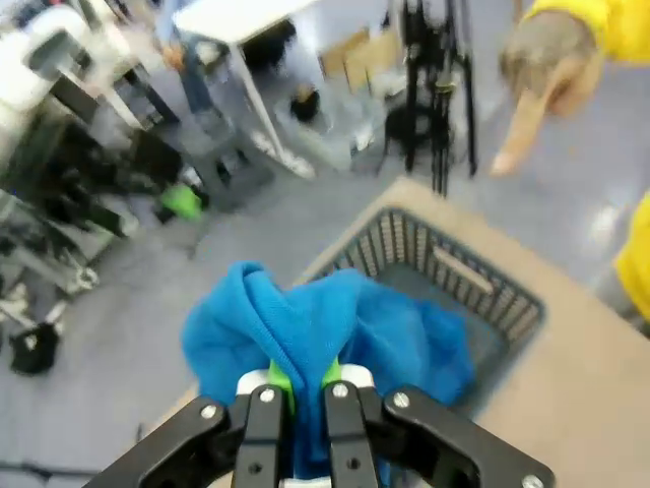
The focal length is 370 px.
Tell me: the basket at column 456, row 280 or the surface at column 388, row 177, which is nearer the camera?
The basket at column 456, row 280.
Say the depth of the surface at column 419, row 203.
0.56m.
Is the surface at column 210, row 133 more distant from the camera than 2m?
Nope.
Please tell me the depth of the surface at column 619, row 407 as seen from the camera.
0.34m.
